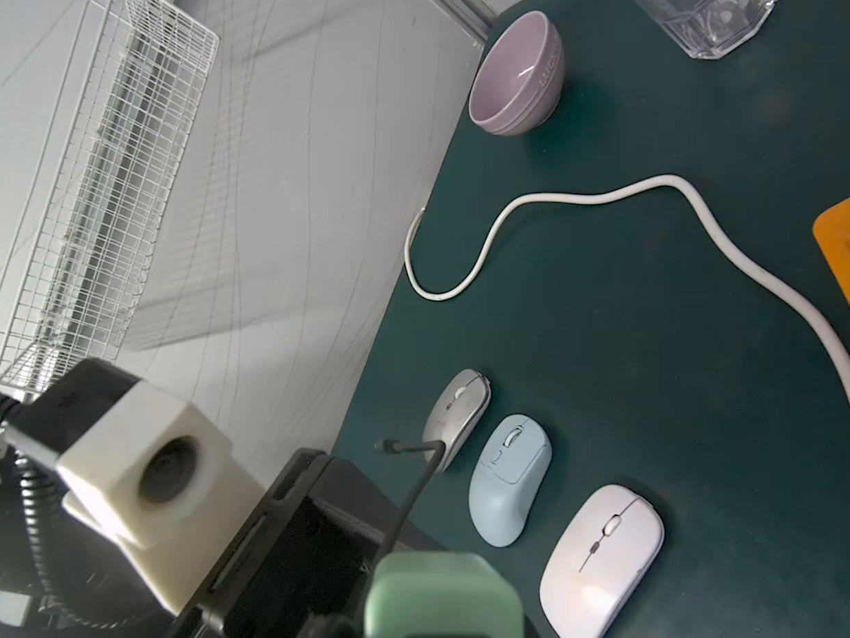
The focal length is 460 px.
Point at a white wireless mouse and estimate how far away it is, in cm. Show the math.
Position in the image: (608, 546)
Endpoints: (554, 628), (641, 497)
Size in the image = sqrt((641 - 554)**2 + (628 - 497)**2) = 157 px
Actual size ~ 10.8 cm
Depth = focal length * actual size / size in the image = 460 * 10.8 / 157 = 31.6 cm
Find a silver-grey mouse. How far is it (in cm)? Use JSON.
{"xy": [460, 405], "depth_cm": 48.1}
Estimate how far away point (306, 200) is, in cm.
66.8
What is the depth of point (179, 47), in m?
0.538
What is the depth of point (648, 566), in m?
0.304
